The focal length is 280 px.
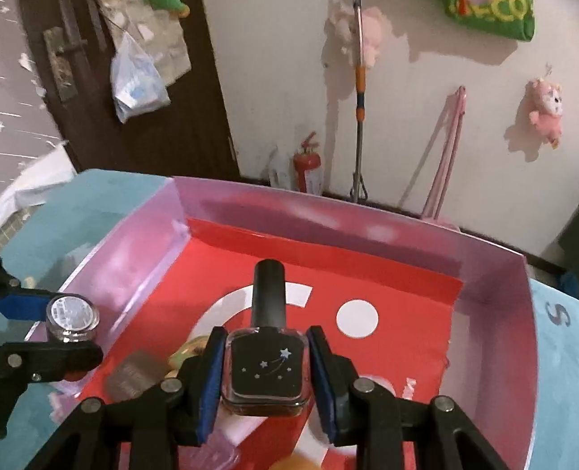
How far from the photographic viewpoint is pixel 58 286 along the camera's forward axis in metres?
0.245

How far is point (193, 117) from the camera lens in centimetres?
109.8

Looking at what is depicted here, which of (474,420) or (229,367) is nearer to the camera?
(229,367)

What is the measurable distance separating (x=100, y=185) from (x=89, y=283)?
1.047ft

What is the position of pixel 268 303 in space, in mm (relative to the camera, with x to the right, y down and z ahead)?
(-9, 31, 122)

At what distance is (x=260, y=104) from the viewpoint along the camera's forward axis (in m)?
1.200

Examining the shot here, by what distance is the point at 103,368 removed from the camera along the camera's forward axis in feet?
0.564

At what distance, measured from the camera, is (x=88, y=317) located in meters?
0.106

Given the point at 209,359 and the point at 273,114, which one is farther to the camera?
the point at 273,114

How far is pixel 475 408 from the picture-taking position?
13.4 cm

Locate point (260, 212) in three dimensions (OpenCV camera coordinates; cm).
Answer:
(-2.4, -1.9, 23.1)

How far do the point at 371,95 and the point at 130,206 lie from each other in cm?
99.0

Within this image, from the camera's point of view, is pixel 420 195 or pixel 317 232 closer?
pixel 317 232

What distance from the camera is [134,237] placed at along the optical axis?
217 millimetres

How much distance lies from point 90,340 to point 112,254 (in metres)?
0.113

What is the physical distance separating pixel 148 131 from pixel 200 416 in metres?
1.069

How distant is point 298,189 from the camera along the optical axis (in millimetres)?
1329

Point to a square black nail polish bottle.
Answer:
[266,374]
